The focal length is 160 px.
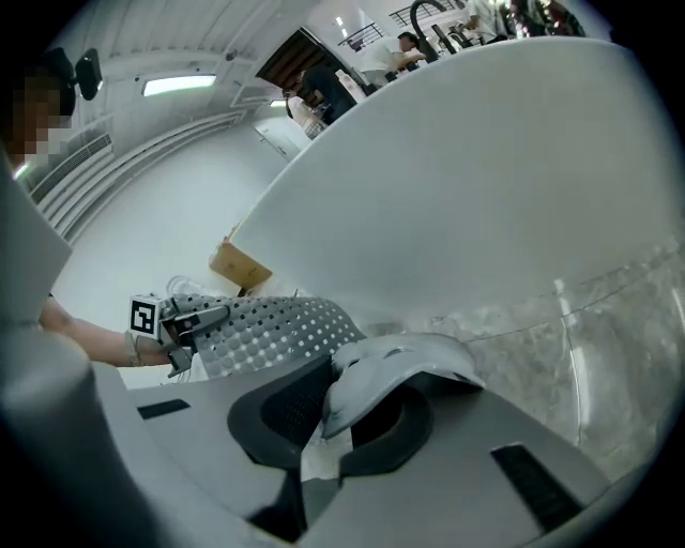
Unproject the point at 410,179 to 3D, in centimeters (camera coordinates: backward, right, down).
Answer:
(-22.4, 11.1, -15.2)

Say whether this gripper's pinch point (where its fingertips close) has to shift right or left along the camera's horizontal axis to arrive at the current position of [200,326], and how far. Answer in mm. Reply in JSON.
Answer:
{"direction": "left", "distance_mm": 243}

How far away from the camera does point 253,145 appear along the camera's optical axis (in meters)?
3.003

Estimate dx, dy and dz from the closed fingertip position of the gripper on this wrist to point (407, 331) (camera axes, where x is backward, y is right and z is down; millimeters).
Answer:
(-431, 245, 147)

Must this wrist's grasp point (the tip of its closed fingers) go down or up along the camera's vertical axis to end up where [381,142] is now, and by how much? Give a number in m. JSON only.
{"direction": "up", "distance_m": 0.241}

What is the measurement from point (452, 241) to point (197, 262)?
2.782m

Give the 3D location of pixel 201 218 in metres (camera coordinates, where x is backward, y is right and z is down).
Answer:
(-2.012, -2.175, -0.886)

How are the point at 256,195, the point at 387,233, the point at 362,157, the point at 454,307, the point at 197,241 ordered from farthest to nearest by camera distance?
the point at 256,195, the point at 197,241, the point at 454,307, the point at 387,233, the point at 362,157

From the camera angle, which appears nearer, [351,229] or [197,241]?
[351,229]

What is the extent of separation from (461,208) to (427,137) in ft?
0.447

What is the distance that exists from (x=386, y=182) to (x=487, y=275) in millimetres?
335

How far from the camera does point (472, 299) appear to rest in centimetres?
39.2

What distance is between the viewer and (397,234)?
31.4cm

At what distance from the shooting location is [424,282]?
1.300ft

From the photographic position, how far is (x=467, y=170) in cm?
18.8

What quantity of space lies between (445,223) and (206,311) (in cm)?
47.1

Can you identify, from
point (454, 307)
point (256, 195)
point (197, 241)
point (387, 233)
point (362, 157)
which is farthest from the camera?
point (256, 195)

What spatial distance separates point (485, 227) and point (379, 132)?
10.15 inches

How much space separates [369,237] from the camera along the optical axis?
0.335 metres

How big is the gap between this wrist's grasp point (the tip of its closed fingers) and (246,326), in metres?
0.263

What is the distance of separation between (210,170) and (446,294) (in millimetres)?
3751

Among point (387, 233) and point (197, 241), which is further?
point (197, 241)

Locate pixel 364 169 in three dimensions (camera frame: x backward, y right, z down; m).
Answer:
(-0.225, 0.037, -0.165)

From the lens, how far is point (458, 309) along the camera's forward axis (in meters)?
0.446

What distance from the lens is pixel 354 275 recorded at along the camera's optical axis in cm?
43.9

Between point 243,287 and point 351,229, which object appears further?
point 243,287

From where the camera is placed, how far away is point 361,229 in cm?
32.2
